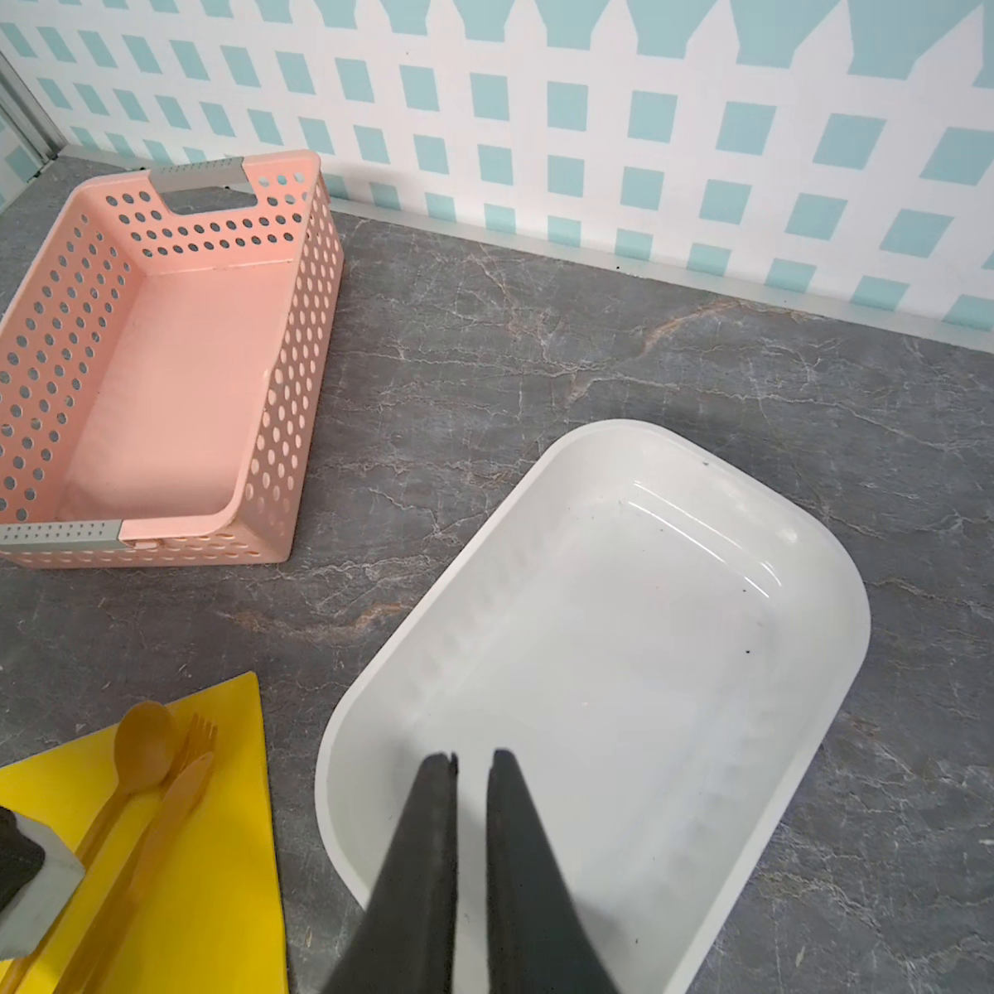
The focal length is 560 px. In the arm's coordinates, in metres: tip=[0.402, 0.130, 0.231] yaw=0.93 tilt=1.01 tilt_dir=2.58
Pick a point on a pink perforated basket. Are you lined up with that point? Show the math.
Pink perforated basket: at (122, 450)
Going straight down, the gripper lands at: (520, 819)
Gap right in the picture ≈ -0.288 m
Gap up in the picture ≈ 0.231 m
Picture right, in the arm's axes = (cos(yaw), sin(yaw)) = (cos(0.93), sin(0.93)) = (0.598, 0.802)
Picture up, in the arm's axes = (-sin(yaw), cos(yaw)) = (-0.802, 0.598)
Move = gap right * picture right + gap up * picture up = -0.288 * (0.598, 0.802) + 0.231 * (-0.802, 0.598) = (-0.357, -0.093) m
New position = tip + move = (0.402, 0.130) + (-0.357, -0.093) = (0.045, 0.037) m
Length of the move = sqrt((-0.357)^2 + (-0.093)^2) = 0.369 m
Lined up (within 0.02 m)? 0.369 >= 0.02, so no
